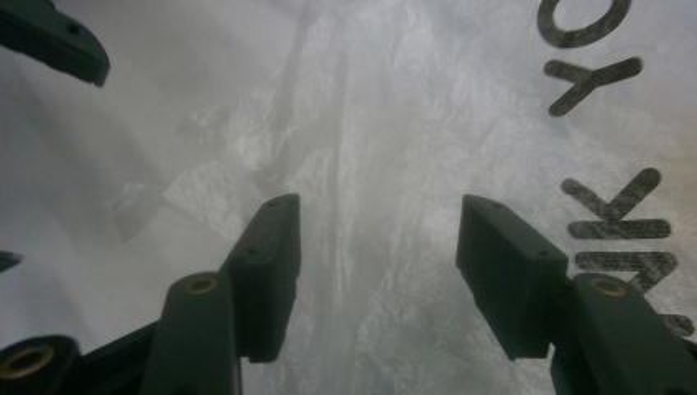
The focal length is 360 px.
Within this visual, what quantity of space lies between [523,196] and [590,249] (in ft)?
0.090

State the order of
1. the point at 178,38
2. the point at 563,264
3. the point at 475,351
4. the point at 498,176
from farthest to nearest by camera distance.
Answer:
the point at 178,38 > the point at 498,176 > the point at 475,351 > the point at 563,264

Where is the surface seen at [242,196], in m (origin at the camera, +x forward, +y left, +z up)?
(0.136, 0.040, 0.000)

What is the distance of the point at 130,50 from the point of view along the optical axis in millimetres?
164

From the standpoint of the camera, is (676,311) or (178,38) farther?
(178,38)

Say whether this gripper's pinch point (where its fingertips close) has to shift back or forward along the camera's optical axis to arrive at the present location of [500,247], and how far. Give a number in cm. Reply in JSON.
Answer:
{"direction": "back", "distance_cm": 3.3}

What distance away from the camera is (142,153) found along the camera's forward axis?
14.4 centimetres

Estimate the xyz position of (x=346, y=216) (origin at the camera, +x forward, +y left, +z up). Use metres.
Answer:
(0.131, 0.001, -0.007)

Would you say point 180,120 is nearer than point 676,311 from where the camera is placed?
No

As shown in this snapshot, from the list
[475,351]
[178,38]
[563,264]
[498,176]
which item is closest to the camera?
[563,264]

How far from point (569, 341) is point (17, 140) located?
20.3cm

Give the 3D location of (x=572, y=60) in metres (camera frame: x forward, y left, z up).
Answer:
(0.149, -0.095, 0.058)

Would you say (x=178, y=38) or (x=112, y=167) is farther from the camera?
(x=178, y=38)

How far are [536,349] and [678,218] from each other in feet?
0.307

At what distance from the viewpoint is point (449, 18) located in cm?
16.2

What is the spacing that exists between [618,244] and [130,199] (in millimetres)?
178

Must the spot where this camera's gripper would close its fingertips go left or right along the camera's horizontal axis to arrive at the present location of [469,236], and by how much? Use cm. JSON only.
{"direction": "right", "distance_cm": 2.3}

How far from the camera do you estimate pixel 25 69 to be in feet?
0.529

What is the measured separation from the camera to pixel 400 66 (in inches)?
6.05

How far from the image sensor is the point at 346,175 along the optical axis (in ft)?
0.448

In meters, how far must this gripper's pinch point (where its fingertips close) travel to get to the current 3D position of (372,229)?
0.017

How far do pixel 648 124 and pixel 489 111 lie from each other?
5.9 centimetres

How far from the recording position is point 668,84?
0.141 metres

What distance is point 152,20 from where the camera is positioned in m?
0.170

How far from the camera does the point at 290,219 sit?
92 mm

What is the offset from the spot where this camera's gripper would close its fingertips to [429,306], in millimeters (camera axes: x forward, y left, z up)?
(5, -18, -29)

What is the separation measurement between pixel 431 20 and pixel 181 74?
0.115 m
